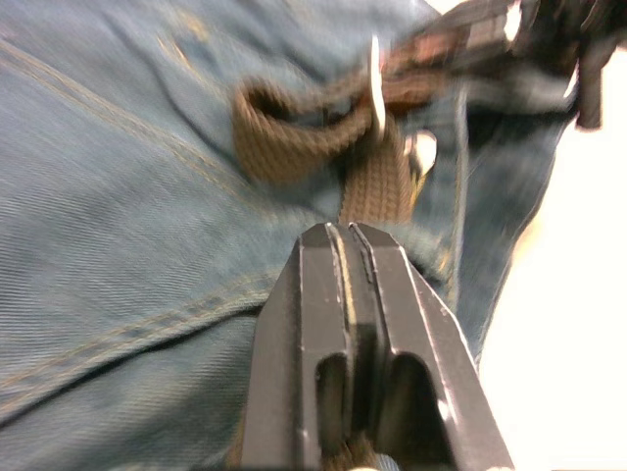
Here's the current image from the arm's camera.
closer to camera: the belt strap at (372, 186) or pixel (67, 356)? pixel (67, 356)
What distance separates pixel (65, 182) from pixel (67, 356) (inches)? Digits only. 2.6
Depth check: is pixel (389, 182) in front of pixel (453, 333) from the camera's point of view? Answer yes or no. no
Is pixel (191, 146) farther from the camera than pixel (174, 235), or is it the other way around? pixel (191, 146)
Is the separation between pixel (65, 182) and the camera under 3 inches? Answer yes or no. no
